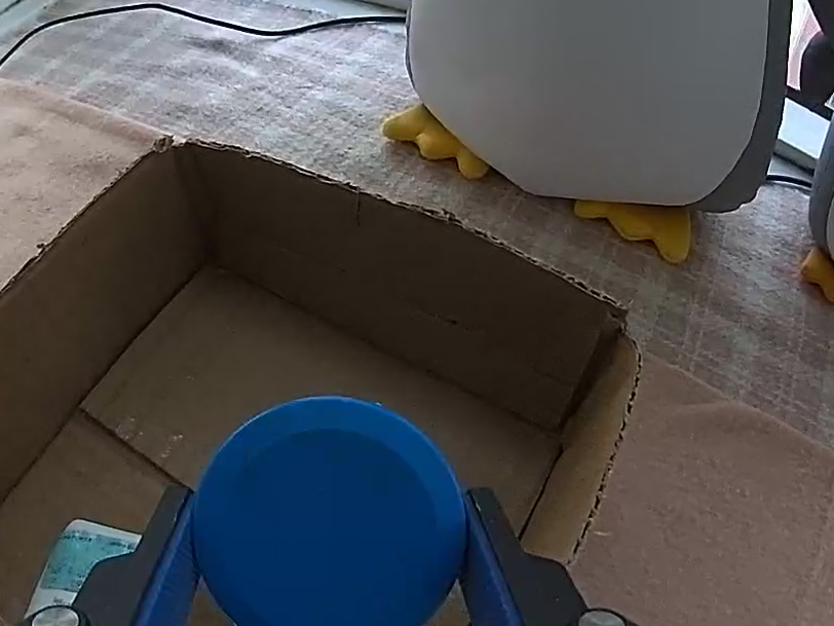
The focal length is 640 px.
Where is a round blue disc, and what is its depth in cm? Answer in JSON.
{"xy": [326, 514], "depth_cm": 10.5}
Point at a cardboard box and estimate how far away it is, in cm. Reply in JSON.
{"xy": [218, 287], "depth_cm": 24.2}
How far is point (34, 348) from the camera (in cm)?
19.2
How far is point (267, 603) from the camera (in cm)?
10.4
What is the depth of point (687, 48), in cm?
18.5
